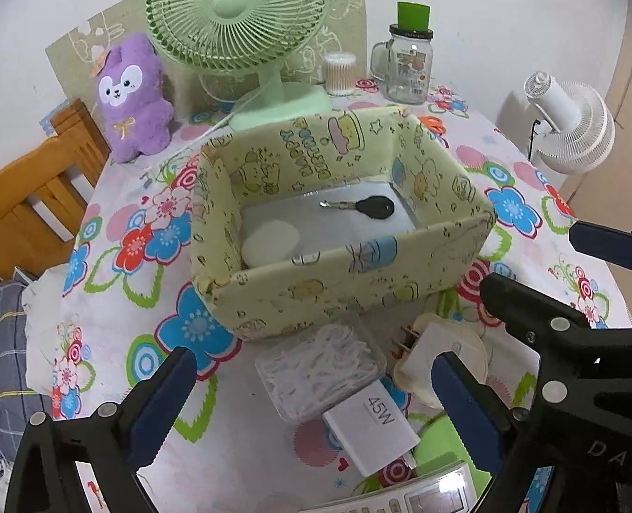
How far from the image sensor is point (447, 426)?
16.9cm

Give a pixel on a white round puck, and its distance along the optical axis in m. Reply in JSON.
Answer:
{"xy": [269, 241], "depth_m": 0.252}

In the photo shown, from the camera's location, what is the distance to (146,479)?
0.16 metres

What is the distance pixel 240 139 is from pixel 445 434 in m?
0.29

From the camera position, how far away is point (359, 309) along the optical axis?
21.6 cm

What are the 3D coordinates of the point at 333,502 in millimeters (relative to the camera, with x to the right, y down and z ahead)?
(13, 177, 149)

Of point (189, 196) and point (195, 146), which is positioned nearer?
point (189, 196)

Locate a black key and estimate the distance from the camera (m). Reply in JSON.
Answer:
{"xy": [370, 208], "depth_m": 0.283}

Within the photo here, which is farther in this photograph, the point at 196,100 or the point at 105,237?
the point at 196,100

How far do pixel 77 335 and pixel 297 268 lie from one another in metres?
0.29

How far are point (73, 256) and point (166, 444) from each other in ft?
0.99

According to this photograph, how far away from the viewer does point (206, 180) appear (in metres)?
0.20

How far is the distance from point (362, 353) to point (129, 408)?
0.553 feet

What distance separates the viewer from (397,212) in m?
0.28

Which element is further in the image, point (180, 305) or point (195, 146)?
point (195, 146)

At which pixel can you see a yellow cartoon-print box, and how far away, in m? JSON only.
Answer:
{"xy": [342, 283], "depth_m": 0.166}

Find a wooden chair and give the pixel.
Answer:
(16, 204)

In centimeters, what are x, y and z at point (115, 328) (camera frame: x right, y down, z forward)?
(-21.0, 7.3, 23.8)

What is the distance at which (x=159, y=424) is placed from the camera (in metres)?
0.07

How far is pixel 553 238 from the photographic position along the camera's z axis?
0.855 ft

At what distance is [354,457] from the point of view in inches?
5.99
